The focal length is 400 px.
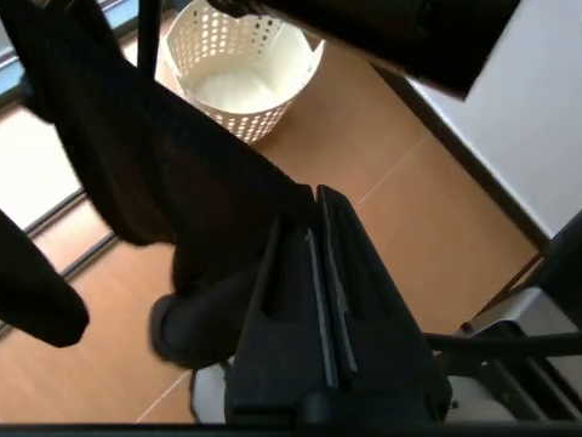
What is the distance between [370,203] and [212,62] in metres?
0.722

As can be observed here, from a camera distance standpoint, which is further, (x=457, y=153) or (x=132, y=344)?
(x=457, y=153)

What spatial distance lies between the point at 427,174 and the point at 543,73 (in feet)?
1.621

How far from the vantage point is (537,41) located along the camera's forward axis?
1065 millimetres

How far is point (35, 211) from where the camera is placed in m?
1.122

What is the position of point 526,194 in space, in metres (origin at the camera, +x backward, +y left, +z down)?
(-1.411, -0.838, -0.084)

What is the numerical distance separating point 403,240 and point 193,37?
95.0 centimetres

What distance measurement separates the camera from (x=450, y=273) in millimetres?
1412

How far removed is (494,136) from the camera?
4.468 ft

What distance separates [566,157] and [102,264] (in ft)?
4.689

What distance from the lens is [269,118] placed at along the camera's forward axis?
1124mm

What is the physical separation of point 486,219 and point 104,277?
1.345 m

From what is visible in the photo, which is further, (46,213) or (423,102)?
(423,102)

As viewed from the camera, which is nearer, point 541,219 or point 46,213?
point 46,213

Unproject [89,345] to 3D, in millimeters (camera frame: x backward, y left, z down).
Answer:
(-1091, 564, 355)

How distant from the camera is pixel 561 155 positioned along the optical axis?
3.999 ft

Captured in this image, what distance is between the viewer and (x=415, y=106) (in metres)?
1.522

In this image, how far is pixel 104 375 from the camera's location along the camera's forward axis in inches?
42.87

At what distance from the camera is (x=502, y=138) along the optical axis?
4.397 feet

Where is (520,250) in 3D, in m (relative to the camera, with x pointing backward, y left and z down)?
(-1.504, -0.871, 0.122)

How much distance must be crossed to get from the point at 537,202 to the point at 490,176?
178mm
